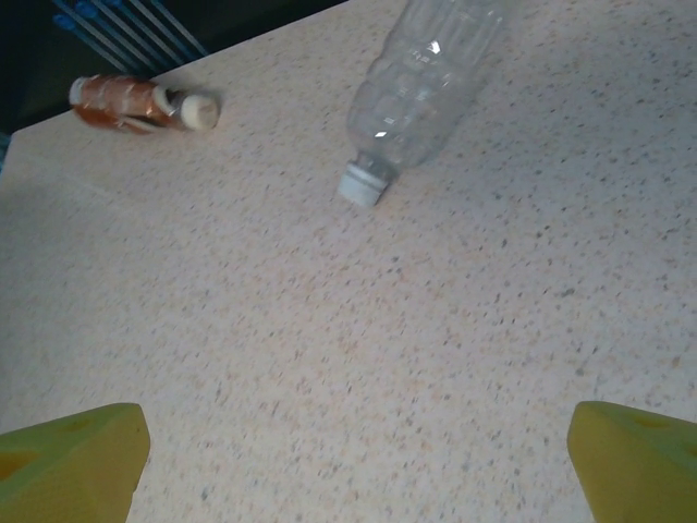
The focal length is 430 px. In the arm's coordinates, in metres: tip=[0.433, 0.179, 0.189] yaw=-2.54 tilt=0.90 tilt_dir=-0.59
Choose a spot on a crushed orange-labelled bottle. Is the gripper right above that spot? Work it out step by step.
Crushed orange-labelled bottle: at (136, 104)
Going straight down, the gripper lands at: (487, 422)
Error right in the image: about -0.287 m
Error up in the image: about 0.293 m
Image right, in the arm's axes = (cos(yaw), sin(yaw)) = (cos(-2.54), sin(-2.54)) = (-0.824, -0.566)
Image up, in the arm's axes = (-sin(yaw), cos(yaw)) = (0.566, -0.824)
Move = error right * image right + error up * image up = -0.287 * (-0.824, -0.566) + 0.293 * (0.566, -0.824) = (0.402, -0.079) m
New position = tip + move = (0.433, 0.179) + (0.402, -0.079) = (0.835, 0.100) m
Distance to move = sqrt(0.402^2 + (-0.079)^2) = 0.410 m
Lined up (within 0.02 m)? 0.410 >= 0.02, so no
